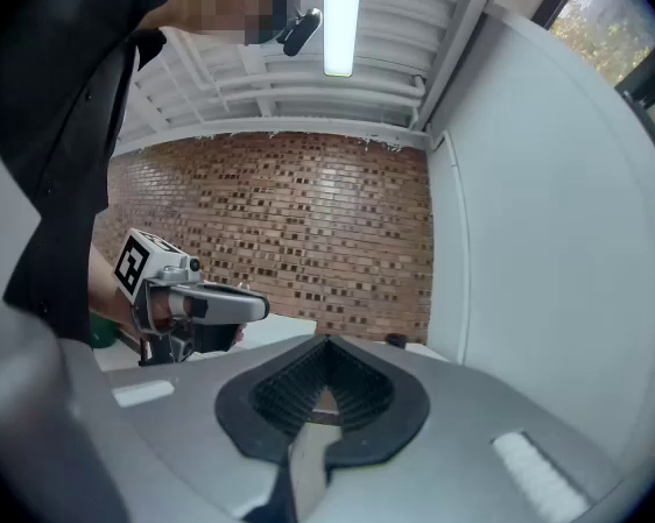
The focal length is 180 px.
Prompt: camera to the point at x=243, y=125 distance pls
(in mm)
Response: About 1472 millimetres.

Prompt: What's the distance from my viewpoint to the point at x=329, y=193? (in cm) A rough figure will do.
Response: About 138 centimetres.

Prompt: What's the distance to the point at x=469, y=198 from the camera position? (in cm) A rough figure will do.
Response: About 87 centimetres.

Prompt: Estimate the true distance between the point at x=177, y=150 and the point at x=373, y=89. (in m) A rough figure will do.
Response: About 2.33 metres.

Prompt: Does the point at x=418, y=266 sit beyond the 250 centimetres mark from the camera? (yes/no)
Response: No.

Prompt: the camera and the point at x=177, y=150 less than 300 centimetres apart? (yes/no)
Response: Yes.

